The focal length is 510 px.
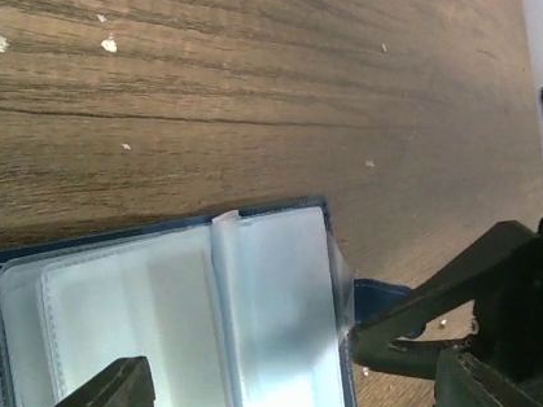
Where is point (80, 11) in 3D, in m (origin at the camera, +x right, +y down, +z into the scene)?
(-0.054, -0.055, 0.146)

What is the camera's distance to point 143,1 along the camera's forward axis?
16.3 cm

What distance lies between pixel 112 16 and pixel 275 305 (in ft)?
0.361

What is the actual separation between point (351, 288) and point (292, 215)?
0.051 m

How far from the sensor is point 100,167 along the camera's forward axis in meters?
0.146

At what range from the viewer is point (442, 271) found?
0.594 ft

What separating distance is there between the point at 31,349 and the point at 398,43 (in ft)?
0.913

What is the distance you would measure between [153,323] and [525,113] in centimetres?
57.4

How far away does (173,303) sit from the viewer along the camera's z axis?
5.69 inches

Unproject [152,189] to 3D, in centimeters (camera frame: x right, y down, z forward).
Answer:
(-3.7, -0.4, 16.0)

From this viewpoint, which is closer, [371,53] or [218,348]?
[218,348]

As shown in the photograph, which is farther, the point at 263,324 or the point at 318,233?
the point at 318,233

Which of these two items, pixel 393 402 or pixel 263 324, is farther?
pixel 393 402

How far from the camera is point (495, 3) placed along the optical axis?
0.523 meters

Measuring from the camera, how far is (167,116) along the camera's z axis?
167mm

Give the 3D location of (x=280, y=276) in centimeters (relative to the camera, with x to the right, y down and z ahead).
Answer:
(0.4, 2.7, 18.8)

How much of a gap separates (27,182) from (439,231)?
27.5cm

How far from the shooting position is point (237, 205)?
0.619 feet

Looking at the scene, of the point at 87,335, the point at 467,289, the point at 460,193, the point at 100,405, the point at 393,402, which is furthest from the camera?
the point at 460,193

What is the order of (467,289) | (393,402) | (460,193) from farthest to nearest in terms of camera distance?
(460,193)
(393,402)
(467,289)

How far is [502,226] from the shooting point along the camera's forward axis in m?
0.191

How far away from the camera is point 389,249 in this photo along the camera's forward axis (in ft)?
0.921

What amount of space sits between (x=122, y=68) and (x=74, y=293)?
2.82 inches
